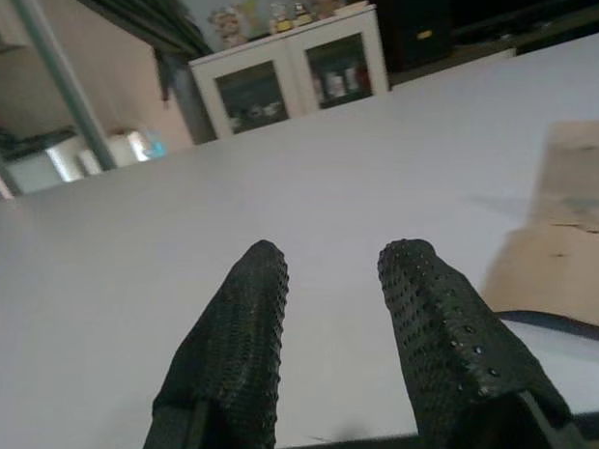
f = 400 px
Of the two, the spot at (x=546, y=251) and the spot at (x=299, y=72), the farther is the spot at (x=299, y=72).
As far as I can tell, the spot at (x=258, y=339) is 0.07m from the camera.
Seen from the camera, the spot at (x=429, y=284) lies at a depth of 0.07m.
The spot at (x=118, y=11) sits 1.28m from the camera.
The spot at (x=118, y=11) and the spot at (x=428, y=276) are 1.53m apart.
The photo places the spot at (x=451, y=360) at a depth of 0.06m.
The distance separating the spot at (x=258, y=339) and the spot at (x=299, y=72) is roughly 1.28m.
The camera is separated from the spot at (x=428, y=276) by 0.07m.
